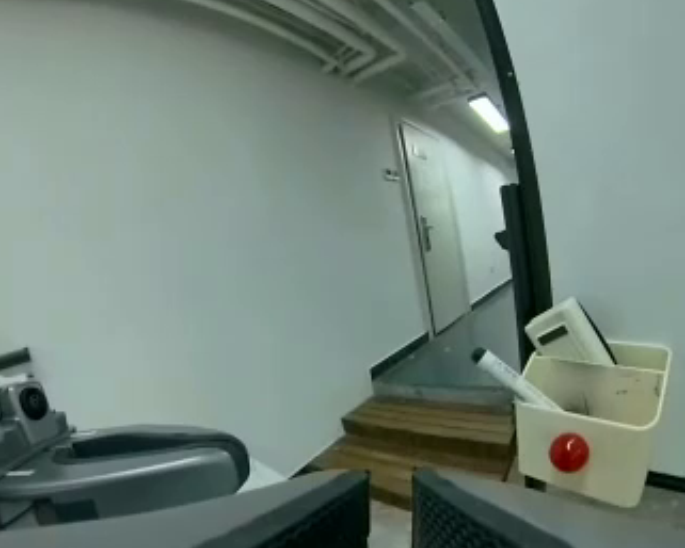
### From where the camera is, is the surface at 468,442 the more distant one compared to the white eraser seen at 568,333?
yes

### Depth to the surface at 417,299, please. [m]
2.675 m

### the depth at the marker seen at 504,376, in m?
0.237 m

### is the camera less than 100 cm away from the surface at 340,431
no

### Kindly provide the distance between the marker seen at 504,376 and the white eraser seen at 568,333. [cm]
7.3 cm

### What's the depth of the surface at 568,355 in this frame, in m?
0.240 m

